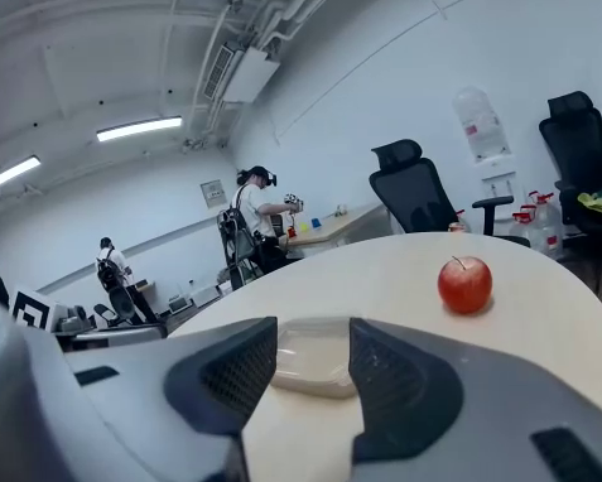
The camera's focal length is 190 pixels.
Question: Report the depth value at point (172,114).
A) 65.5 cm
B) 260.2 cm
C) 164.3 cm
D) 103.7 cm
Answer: B) 260.2 cm

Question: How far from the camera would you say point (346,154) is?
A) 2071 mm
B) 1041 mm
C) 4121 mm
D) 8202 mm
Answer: A) 2071 mm

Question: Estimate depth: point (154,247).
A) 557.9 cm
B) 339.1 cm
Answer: B) 339.1 cm

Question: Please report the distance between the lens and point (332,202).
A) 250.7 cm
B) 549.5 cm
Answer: A) 250.7 cm

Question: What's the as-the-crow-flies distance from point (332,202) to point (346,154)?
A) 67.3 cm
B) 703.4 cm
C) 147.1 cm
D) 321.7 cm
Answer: A) 67.3 cm

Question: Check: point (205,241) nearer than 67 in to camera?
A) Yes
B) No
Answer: B) No

